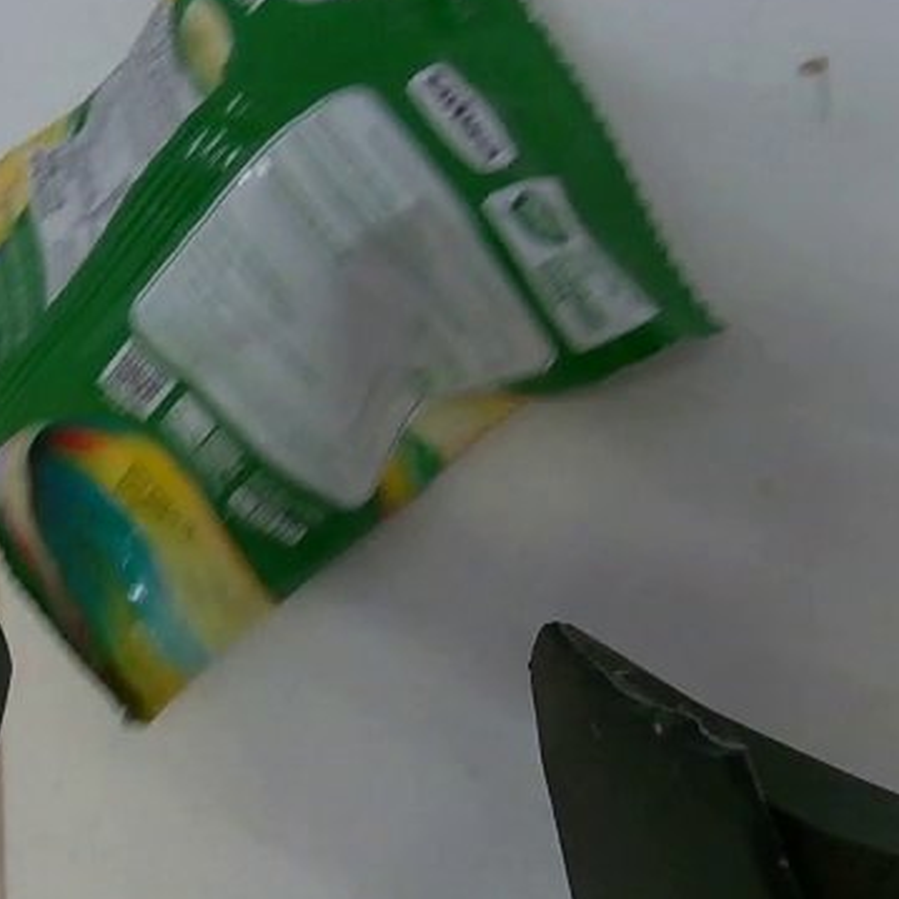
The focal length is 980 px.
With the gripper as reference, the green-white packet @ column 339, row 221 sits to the right.
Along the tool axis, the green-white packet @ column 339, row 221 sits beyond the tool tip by 5.6 cm.
